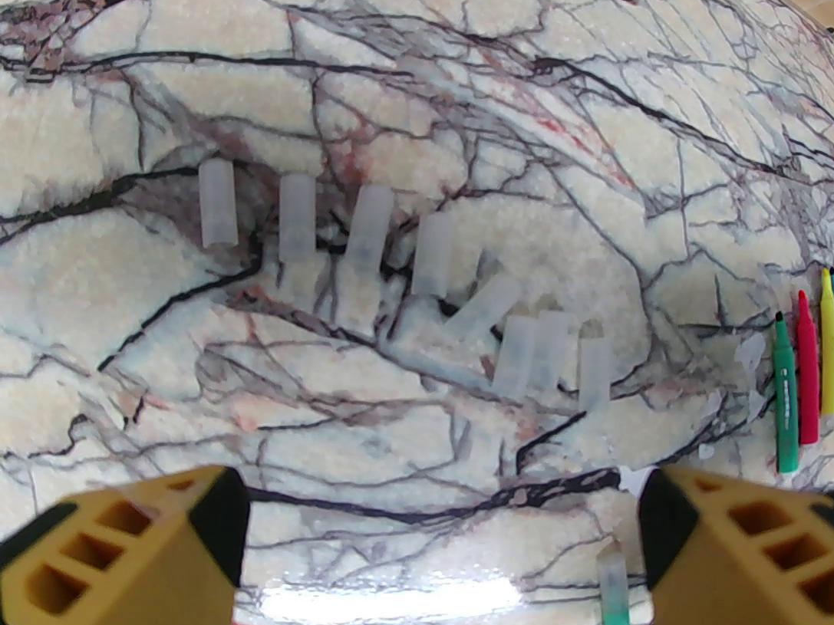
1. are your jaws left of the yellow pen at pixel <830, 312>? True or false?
True.
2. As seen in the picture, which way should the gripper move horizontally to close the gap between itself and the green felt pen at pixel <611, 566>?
Right.
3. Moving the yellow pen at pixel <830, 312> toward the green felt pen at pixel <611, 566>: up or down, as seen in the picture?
Down.
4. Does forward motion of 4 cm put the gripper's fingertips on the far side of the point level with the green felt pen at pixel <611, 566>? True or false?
False.
